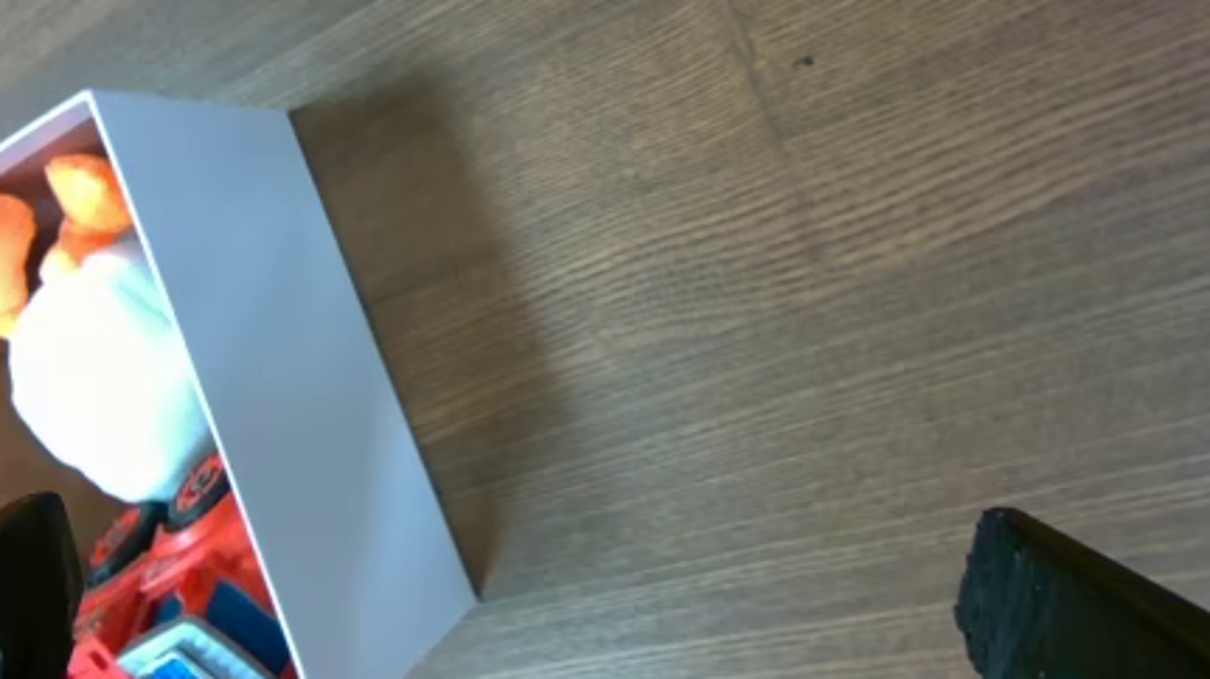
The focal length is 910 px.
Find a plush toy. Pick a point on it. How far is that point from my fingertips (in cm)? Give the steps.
Where the fingertips would meet: at (534, 541), depth ~ 9.5 cm
Plush toy: at (99, 363), depth ~ 28.3 cm
Ahead = object depth - fingertip depth = 28.3 - 9.5 = 18.8 cm
Right of the fingertips ~ -13.6 cm
Down from the fingertips ~ 1.4 cm
Total distance = sqrt(ahead**2 + right**2 + down**2) = sqrt(18.8**2 + (-13.6)**2 + 1.4**2) = 23.2 cm
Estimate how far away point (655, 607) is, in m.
0.295
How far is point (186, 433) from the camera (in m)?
0.293
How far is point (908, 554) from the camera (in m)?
0.267
